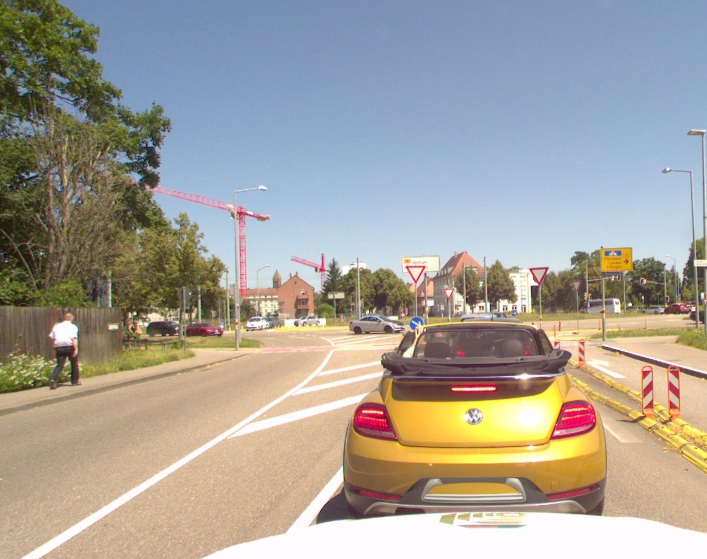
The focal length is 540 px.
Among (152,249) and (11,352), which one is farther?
(152,249)

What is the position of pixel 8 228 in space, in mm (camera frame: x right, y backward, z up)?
(-10125, -19662, 1457)

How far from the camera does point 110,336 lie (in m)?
20.1

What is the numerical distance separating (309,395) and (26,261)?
14.1 m

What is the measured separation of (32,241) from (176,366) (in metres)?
5.75

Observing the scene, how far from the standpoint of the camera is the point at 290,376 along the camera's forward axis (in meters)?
15.2

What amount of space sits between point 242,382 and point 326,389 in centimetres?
341

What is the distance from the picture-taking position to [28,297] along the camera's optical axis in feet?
60.3

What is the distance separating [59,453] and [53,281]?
1380cm

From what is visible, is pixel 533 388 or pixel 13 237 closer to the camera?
pixel 533 388

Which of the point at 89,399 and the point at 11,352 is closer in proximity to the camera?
the point at 89,399

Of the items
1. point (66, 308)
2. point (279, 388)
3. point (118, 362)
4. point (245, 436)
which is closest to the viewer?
point (245, 436)

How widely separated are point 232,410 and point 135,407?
224 cm

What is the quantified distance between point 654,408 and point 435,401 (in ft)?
16.2

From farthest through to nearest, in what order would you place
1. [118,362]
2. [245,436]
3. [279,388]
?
[118,362], [279,388], [245,436]

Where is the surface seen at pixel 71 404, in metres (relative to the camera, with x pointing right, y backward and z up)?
(-5.50, -12.55, -2.59)

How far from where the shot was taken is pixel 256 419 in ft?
28.0

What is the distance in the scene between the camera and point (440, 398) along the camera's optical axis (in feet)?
11.4

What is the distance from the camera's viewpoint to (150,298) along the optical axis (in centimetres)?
4458

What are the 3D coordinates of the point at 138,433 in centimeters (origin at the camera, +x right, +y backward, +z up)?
(-285, -836, -216)

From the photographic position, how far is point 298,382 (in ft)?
43.8

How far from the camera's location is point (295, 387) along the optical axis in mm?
12252

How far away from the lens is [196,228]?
41022 mm
